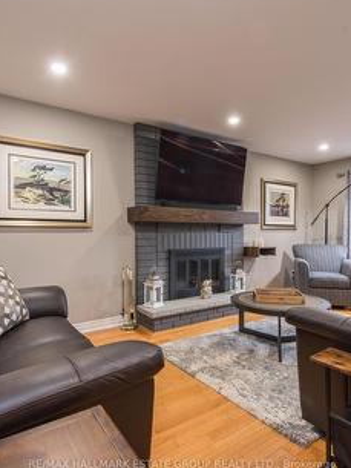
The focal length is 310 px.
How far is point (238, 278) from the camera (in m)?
4.320
